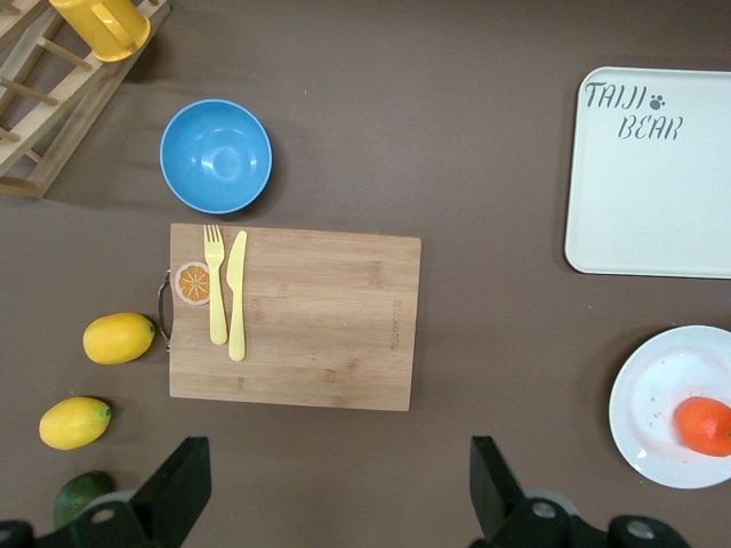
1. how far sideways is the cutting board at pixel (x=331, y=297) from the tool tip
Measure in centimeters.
left 4.0 centimeters
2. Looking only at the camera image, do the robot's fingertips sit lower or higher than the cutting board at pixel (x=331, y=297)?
lower
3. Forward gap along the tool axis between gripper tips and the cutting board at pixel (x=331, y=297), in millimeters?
about 425 millimeters
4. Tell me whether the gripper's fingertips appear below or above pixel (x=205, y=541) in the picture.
above
